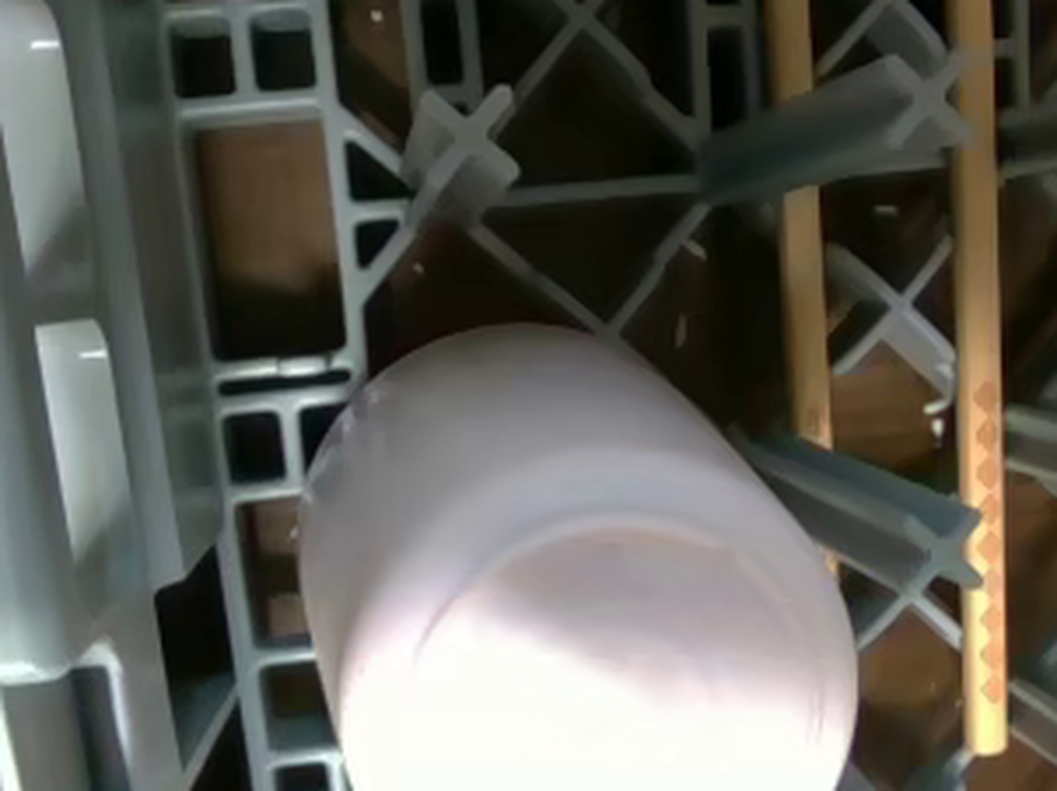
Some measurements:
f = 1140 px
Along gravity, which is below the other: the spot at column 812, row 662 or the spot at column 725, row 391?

The spot at column 725, row 391 is lower.

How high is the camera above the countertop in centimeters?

The camera is at 21.9 centimeters.

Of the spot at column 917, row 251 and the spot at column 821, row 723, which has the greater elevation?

The spot at column 821, row 723 is higher.

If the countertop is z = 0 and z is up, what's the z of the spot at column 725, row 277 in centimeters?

Its height is 0.0 centimeters.

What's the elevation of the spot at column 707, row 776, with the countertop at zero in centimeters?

Its height is 10.7 centimeters.

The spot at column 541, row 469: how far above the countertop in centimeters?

It's 10.4 centimeters up.

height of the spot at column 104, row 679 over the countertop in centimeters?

Its height is 7.8 centimeters.

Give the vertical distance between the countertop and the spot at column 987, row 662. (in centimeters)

It's 2.3 centimeters up.

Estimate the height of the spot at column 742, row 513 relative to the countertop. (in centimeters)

Its height is 10.5 centimeters.

